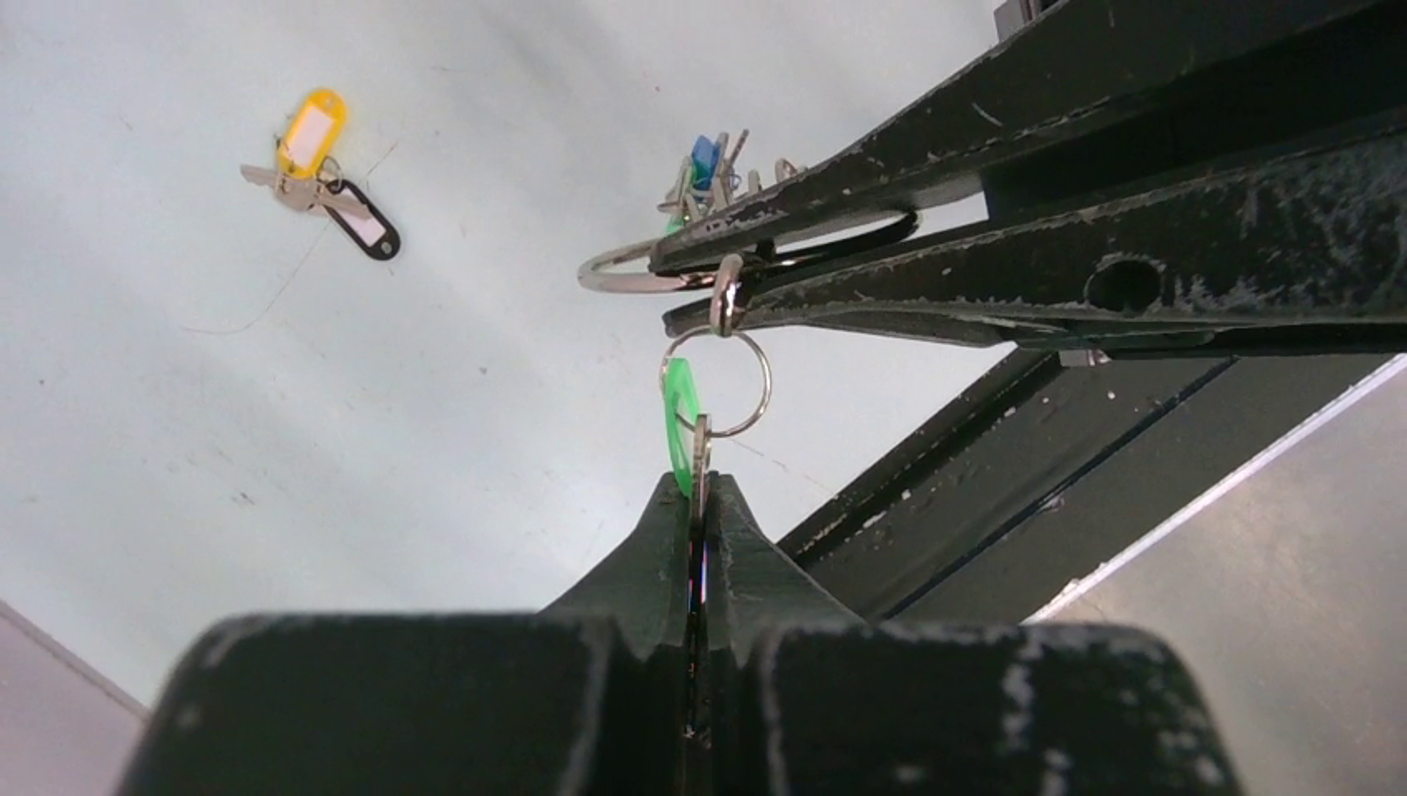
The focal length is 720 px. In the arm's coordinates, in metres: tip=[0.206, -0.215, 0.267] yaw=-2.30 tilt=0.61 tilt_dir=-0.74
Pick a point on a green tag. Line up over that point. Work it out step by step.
Green tag: at (681, 398)
Spot straight below the gripper: (705, 316)
Error right in the image ≈ -0.003 m
Error up in the image ≈ 0.024 m (as if seen from straight overhead; perspective puts the point's pixel below the landing spot)
Image right, in the arm's axes = (cos(yaw), sin(yaw)) = (cos(-2.30), sin(-2.30)) = (-0.666, -0.746)
Image up, in the arm's axes = (-sin(yaw), cos(yaw)) = (0.746, -0.666)
Move = error right × image right + error up × image up = -0.003 × (-0.666, -0.746) + 0.024 × (0.746, -0.666) = (0.020, -0.014) m
New position = tip + move = (0.206, -0.215) + (0.020, -0.014) = (0.226, -0.229) m
Distance to move = √(0.020² + (-0.014)²) = 0.024 m
Lined up already (within 0.02 m)? 0.024 ≥ 0.02, so no
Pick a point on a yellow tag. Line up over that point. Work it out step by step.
Yellow tag: at (319, 120)
Spot straight below the gripper: (705, 316)
Error right in the image ≈ -0.198 m
Error up in the image ≈ 0.105 m
Image right, in the arm's axes = (cos(yaw), sin(yaw)) = (cos(-2.30), sin(-2.30)) = (-0.666, -0.746)
Image up, in the arm's axes = (-sin(yaw), cos(yaw)) = (0.746, -0.666)
Move = error right × image right + error up × image up = -0.198 × (-0.666, -0.746) + 0.105 × (0.746, -0.666) = (0.210, 0.078) m
New position = tip + move = (0.206, -0.215) + (0.210, 0.078) = (0.416, -0.137) m
Distance to move = √(0.210² + 0.078²) = 0.224 m
Lined up already (within 0.02 m)? 0.224 ≥ 0.02, so no
